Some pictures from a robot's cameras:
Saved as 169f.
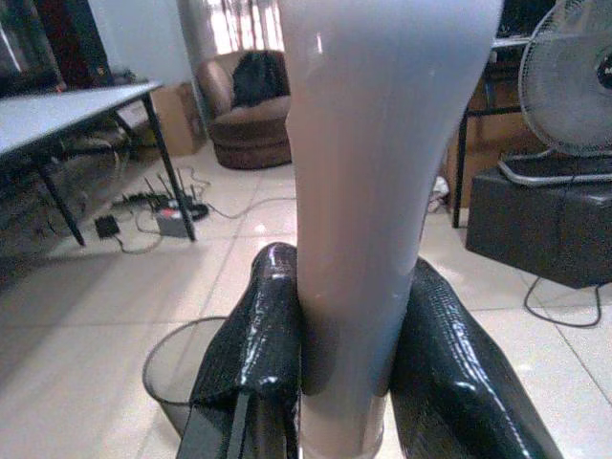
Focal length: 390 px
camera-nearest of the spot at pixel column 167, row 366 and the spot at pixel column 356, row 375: the spot at pixel column 356, row 375
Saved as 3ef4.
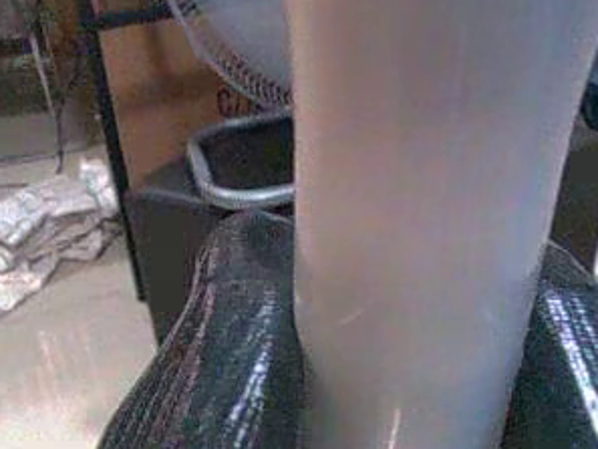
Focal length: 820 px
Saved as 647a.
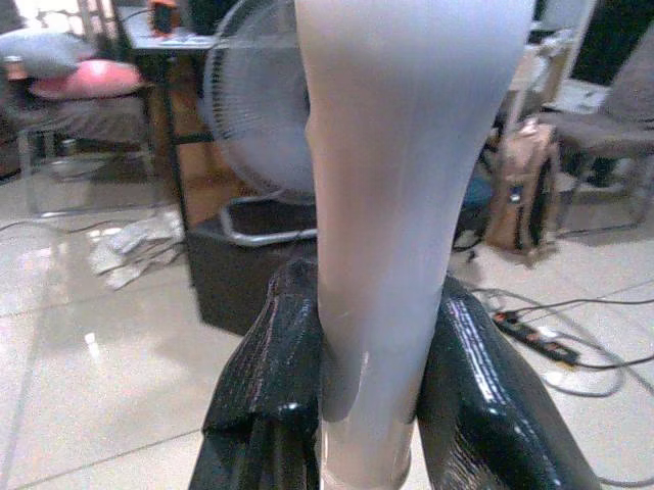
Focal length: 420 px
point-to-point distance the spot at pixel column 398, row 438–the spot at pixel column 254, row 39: 31 inches
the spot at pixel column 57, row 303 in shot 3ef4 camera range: 51 inches
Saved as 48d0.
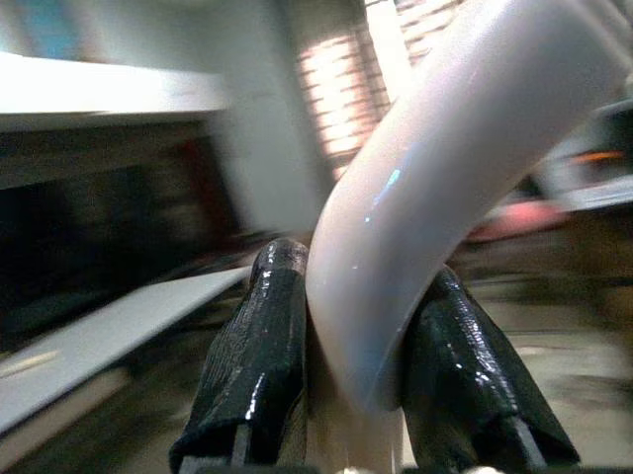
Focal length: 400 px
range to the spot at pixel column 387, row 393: 3 inches
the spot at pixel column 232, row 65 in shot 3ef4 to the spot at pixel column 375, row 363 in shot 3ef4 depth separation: 31 inches
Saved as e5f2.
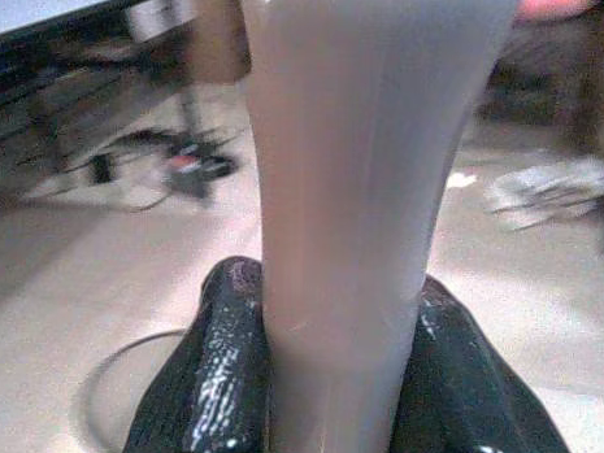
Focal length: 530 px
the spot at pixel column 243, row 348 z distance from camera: 3 inches
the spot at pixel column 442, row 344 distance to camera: 3 inches
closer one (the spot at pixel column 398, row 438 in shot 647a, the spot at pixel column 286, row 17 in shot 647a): the spot at pixel column 398, row 438 in shot 647a
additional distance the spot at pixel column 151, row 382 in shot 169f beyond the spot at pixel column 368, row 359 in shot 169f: 28 inches
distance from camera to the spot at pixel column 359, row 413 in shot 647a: 3 inches
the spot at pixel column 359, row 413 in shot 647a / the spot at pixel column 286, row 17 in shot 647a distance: 33 inches
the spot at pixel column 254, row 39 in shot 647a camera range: 30 inches
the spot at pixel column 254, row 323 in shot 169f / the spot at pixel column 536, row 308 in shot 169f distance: 50 inches
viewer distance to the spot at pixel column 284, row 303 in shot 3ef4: 3 inches
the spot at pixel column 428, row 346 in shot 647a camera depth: 3 inches
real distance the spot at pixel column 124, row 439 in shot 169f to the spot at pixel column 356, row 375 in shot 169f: 42 inches
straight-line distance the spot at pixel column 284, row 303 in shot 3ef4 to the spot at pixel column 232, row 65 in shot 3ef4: 31 inches
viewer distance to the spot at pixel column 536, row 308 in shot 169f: 44 inches
